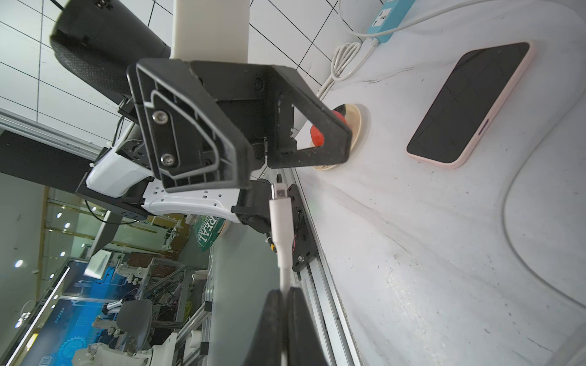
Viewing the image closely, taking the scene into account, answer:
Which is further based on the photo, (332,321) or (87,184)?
(87,184)

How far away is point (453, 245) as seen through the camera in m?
0.228

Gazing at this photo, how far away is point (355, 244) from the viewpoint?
33.3 cm

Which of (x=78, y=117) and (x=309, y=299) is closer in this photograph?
(x=309, y=299)

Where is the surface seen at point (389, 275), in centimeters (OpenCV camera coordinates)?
(13.9, 11.5, 27.3)

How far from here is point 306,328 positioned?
0.231 ft

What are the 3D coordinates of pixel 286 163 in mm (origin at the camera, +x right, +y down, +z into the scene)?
(1, -14, 163)

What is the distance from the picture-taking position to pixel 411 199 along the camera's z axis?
28.3 centimetres

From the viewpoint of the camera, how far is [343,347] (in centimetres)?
29.0

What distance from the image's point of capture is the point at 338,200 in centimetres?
39.6

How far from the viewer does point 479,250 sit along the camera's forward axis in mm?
210

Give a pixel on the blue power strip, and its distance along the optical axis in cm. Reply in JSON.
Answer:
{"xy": [385, 19], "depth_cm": 43.4}

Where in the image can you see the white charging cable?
[281,228]

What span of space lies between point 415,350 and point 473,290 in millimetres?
86

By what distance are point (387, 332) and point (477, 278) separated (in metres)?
0.116

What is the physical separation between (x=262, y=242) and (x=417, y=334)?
413 millimetres

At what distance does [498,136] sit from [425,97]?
0.405ft

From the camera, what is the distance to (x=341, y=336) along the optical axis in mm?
299

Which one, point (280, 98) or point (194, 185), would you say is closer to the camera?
point (194, 185)
